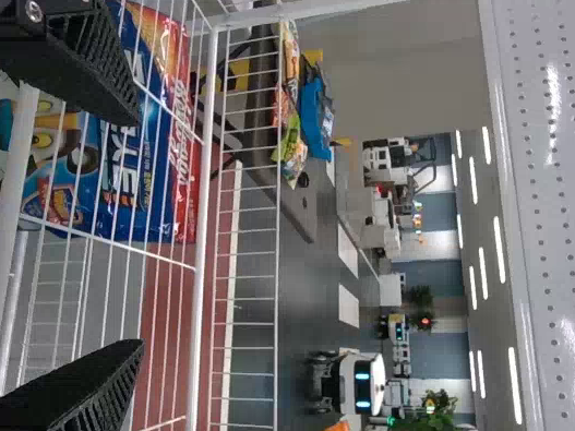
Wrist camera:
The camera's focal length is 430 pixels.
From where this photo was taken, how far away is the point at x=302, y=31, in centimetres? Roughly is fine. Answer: about 207 cm
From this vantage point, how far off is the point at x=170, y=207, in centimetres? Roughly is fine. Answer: about 51 cm
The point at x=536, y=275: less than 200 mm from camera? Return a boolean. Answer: false
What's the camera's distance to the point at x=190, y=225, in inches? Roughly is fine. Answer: about 21 in
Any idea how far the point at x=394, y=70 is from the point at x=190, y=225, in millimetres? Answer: about 1749 mm
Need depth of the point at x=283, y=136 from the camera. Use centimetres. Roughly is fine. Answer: about 133 cm
